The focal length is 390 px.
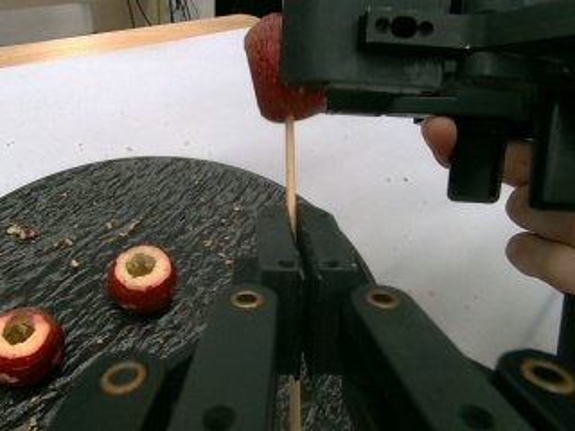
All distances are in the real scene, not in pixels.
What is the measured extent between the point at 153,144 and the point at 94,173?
0.07 m

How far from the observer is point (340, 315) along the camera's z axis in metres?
0.08

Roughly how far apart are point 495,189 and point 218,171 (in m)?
0.15

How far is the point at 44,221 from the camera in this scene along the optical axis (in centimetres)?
18.9

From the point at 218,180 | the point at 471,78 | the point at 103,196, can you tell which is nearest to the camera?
the point at 471,78

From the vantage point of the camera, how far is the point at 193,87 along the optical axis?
13.93 inches

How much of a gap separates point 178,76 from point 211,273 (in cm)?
24.2

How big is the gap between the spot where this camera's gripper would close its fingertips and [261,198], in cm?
12.0

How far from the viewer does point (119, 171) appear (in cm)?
22.2

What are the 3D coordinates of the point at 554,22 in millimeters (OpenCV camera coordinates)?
(56, -41, 87)

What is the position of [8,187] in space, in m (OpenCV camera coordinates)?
(-0.170, -0.017, 0.221)

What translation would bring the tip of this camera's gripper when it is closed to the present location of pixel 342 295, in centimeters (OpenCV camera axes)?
(1.2, 0.8, -3.6)

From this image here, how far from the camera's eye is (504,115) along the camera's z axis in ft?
0.47

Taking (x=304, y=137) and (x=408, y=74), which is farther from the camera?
(x=304, y=137)

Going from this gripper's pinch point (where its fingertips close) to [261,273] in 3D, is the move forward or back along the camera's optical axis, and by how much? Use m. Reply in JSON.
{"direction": "back", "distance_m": 0.036}

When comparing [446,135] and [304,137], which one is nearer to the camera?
[446,135]

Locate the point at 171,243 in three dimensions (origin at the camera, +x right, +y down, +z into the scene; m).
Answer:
(-0.062, 0.015, 0.205)

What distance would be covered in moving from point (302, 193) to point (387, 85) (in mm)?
178

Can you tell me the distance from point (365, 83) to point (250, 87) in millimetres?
296

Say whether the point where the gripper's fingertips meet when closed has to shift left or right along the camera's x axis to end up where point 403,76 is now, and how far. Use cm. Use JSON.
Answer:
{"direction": "right", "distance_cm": 2.9}

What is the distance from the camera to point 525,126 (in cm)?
14.5

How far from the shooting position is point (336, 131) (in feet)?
1.13

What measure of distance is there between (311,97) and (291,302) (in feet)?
0.17

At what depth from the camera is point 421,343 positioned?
61mm

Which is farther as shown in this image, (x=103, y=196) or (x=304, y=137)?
(x=304, y=137)

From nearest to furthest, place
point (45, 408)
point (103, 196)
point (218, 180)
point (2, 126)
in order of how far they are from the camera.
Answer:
point (45, 408), point (103, 196), point (218, 180), point (2, 126)

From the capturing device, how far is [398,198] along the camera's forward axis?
0.952ft
